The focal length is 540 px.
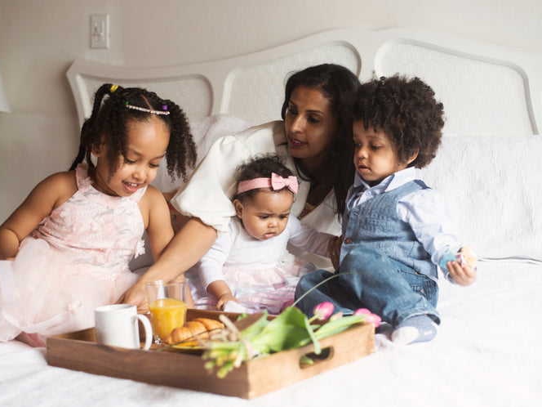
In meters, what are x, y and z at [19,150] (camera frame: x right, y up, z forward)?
(-1.38, 0.29, 2.92)

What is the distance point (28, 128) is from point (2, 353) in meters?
2.18

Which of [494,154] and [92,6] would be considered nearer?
[494,154]

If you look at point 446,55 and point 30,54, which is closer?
point 446,55

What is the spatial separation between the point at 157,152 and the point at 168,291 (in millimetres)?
448

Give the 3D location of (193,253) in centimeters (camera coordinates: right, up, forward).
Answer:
(-21, -14, 146)

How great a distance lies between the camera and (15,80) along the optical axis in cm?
288

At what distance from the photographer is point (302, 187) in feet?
5.72

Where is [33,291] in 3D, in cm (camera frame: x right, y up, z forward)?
(-51, -19, 113)

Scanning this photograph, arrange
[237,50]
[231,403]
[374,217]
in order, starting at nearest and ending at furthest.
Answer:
[231,403] < [374,217] < [237,50]

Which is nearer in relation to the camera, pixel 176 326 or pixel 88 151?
pixel 176 326

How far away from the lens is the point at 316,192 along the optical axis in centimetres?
180

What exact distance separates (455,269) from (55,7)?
2.52m

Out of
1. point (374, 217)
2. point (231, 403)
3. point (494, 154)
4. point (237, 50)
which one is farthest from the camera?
point (237, 50)

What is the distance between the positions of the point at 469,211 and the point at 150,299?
109 centimetres

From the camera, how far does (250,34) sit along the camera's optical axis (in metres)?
2.46

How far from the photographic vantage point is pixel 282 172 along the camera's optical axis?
1.58 m

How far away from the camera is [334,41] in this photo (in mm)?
2219

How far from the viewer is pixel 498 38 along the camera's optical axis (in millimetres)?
2085

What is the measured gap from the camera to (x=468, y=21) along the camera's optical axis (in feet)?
6.94

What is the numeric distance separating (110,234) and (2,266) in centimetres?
36

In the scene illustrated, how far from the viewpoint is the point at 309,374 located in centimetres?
86

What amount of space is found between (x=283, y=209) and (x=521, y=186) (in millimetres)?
749
